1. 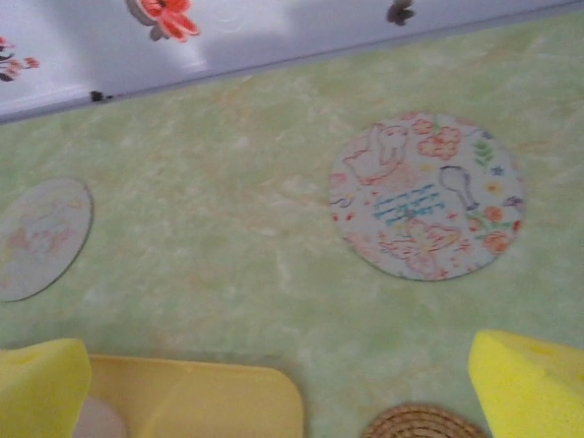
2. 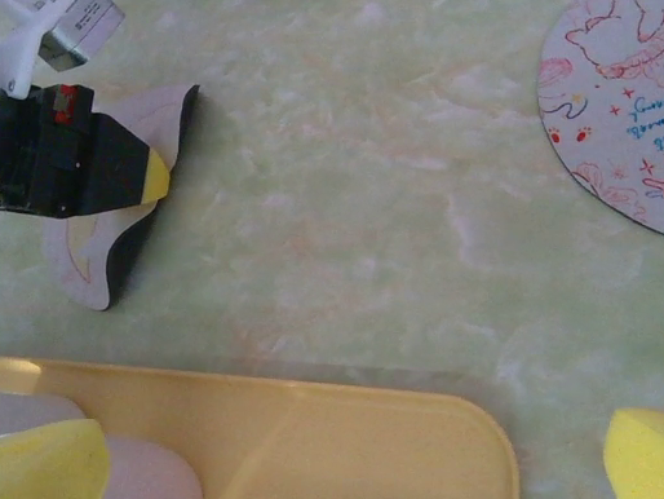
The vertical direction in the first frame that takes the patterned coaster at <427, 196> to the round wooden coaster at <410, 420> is down.
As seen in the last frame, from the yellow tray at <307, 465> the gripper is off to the right.
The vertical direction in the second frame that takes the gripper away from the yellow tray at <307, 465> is up.
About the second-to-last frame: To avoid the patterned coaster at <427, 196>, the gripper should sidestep left.
